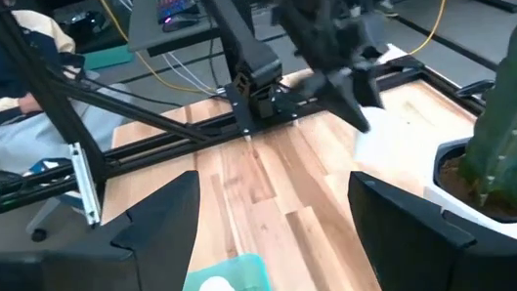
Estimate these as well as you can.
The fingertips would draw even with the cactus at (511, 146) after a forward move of 16.2 cm.
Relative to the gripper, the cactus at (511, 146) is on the right.
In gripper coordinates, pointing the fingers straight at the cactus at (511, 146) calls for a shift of 22.5 cm right and 5.9 cm down.
